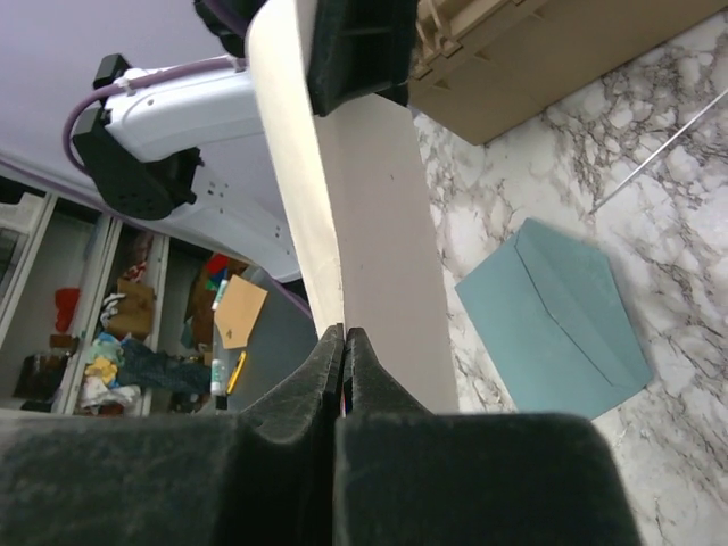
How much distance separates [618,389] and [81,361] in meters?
2.27

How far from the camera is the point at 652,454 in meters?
0.36

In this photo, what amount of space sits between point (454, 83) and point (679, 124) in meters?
0.23

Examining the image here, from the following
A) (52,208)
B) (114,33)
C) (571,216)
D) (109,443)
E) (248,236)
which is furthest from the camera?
(52,208)

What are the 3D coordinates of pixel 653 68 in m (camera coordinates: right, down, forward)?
(0.300, -0.217, 0.461)

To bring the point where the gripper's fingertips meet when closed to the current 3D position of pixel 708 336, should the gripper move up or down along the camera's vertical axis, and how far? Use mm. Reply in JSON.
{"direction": "down", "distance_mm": 29}

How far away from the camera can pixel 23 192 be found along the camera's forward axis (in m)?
2.42

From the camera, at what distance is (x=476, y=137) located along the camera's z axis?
59.8 cm

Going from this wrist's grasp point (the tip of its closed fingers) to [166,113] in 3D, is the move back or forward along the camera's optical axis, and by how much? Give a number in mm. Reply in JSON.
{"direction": "forward", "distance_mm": 207}

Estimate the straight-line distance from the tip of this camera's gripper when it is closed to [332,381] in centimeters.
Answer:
5.3

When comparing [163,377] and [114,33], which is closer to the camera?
[114,33]

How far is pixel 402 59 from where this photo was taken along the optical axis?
0.660 feet

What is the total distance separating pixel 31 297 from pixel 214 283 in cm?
98.4

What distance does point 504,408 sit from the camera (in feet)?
1.55

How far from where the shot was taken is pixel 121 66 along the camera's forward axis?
378mm

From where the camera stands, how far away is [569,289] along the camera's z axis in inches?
18.01

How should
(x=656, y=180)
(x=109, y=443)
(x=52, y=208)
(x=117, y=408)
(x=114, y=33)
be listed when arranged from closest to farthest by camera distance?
(x=109, y=443) < (x=656, y=180) < (x=114, y=33) < (x=117, y=408) < (x=52, y=208)

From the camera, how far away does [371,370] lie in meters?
0.10

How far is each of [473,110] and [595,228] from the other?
0.21m

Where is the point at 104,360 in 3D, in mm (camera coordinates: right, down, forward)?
(-1215, 386, 2037)

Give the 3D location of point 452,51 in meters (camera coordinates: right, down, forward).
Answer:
(0.084, -0.224, 0.442)

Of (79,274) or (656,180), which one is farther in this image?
(79,274)

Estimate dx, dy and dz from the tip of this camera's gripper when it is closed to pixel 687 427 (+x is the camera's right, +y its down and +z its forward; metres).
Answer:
(0.259, 0.100, 0.199)

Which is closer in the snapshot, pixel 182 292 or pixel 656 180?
pixel 656 180

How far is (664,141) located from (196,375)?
7.481 ft

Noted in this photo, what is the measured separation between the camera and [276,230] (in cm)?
56.6

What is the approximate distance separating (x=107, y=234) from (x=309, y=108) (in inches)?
117.67
